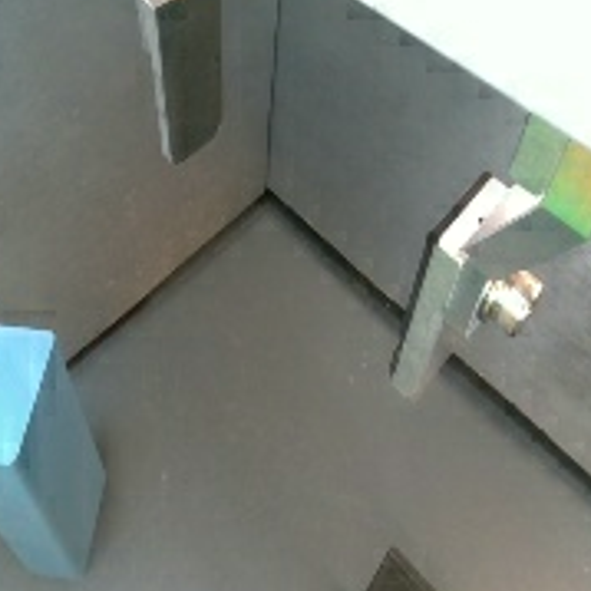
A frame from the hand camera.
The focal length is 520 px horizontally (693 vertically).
distance camera to the surface at [384, 269] = 0.368 meters.
distance camera to the surface at [37, 496] = 0.208 meters.
distance camera to the surface at [41, 404] = 0.207 meters.
distance camera to the surface at [1, 394] = 0.201 meters.
distance camera to the surface at [61, 453] = 0.228 meters.
distance camera to the surface at [420, 470] = 0.310 meters.
